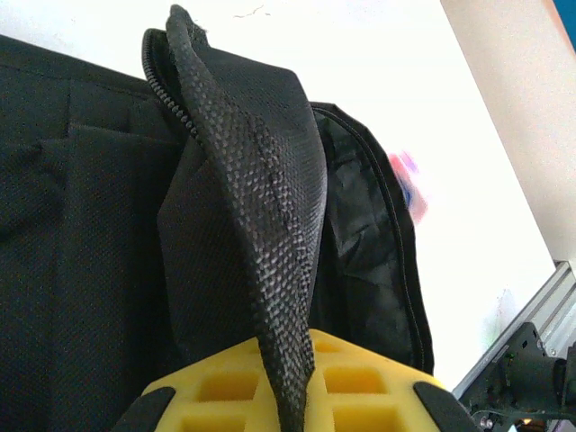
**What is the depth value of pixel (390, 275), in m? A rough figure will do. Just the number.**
0.25

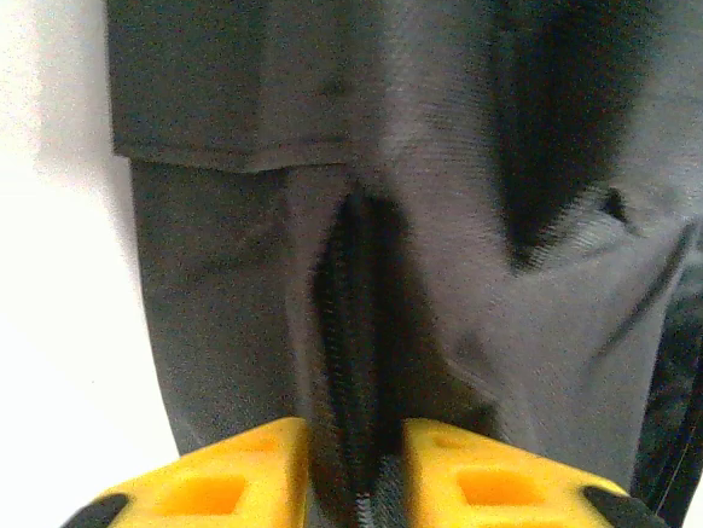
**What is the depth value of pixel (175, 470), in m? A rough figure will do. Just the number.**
0.07

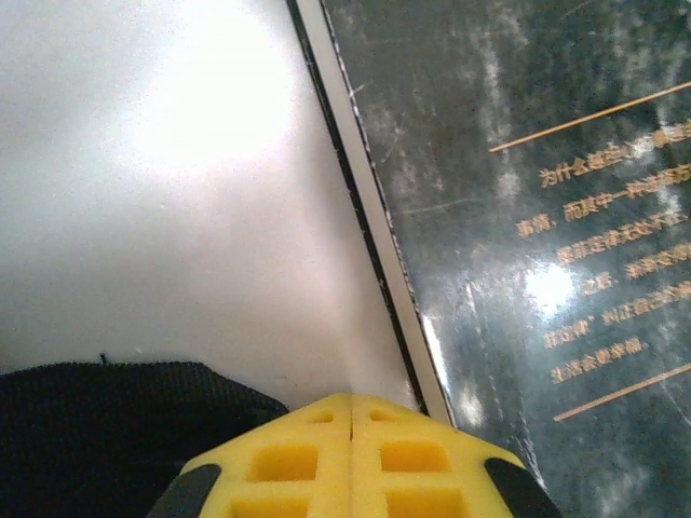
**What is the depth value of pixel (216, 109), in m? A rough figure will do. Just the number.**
0.08

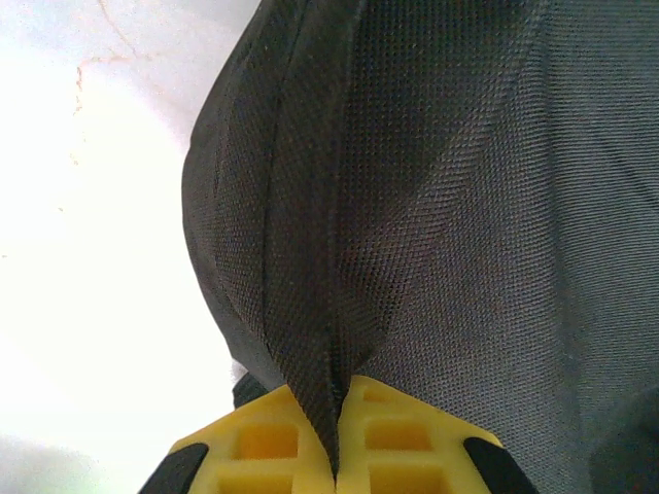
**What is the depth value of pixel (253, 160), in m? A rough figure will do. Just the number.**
0.08

